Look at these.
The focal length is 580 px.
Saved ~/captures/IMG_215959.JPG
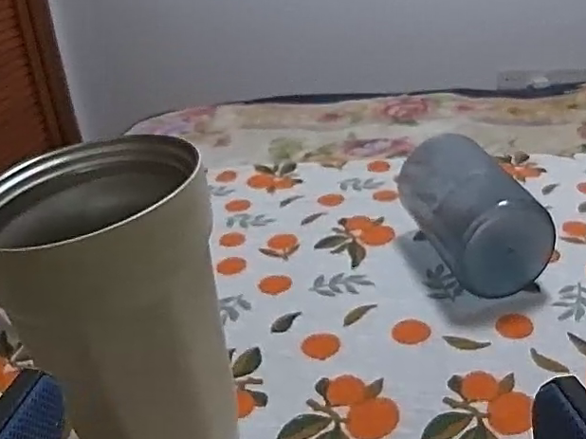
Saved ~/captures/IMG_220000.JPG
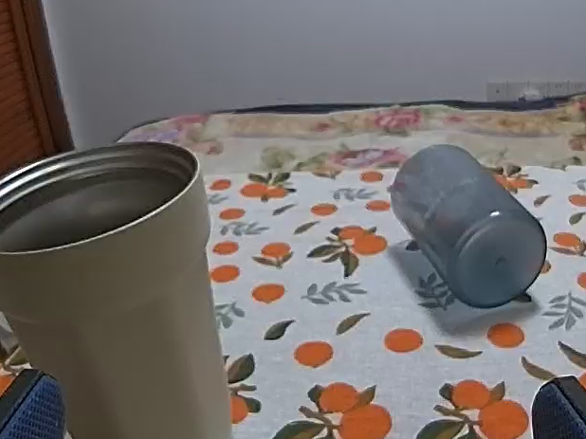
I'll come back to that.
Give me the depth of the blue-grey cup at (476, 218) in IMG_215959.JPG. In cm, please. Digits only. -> 29.4
